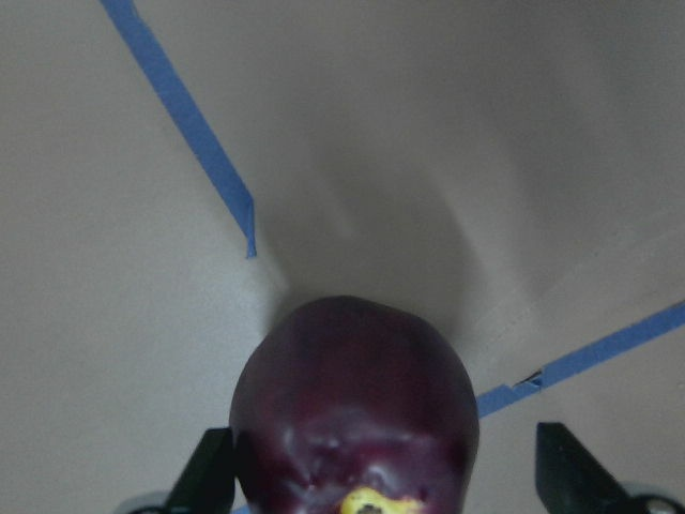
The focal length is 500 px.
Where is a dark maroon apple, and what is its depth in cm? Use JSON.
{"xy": [355, 417], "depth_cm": 13.3}
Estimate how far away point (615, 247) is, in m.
0.181
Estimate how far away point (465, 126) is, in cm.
17.1
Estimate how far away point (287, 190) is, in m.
0.179
